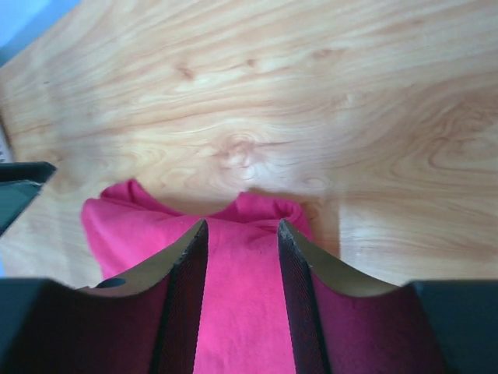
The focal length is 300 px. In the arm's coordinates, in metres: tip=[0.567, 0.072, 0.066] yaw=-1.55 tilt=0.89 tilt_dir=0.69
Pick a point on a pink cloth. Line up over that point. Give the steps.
Pink cloth: pixel (244, 335)
Going straight down, the gripper lands at: (281, 210)
Offset right in the picture ≈ -0.016 m
Offset up in the picture ≈ -0.082 m
Picture right, in the arm's axes = (cos(yaw), sin(yaw)) = (cos(-1.55), sin(-1.55)) = (0.021, -1.000)
Picture up, in the arm's axes = (-sin(yaw), cos(yaw)) = (1.000, 0.021)
Move = offset right × picture right + offset up × picture up = -0.016 × (0.021, -1.000) + (-0.082) × (1.000, 0.021) = (-0.082, 0.014) m
Goal = tip + move = (0.567, 0.072) + (-0.082, 0.014) = (0.485, 0.086) m
Distance to move = √((-0.082)² + 0.014²) = 0.083 m
Already lined up (within 0.02 m)? 0.083 ≥ 0.02, so no
